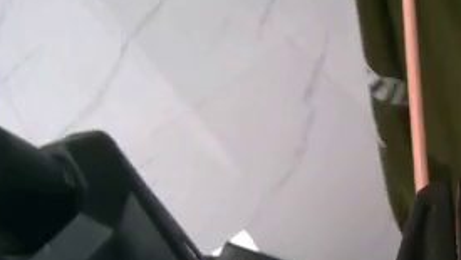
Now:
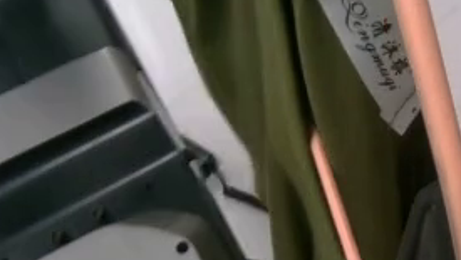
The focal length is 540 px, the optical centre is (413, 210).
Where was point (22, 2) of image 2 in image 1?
[108, 251]
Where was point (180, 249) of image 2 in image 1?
out of view
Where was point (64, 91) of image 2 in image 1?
out of view
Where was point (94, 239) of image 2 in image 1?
out of view
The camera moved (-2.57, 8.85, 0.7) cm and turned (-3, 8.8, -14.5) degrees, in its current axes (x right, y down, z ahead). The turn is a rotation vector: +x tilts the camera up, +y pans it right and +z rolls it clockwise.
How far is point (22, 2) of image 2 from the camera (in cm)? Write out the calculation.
Match in image 1: (108, 251)
Lens distortion: too large to triangulate
Depth: about 36.8 cm
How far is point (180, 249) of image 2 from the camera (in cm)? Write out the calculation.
Match in image 1: out of view, so can't triangulate
Depth: about 30.6 cm
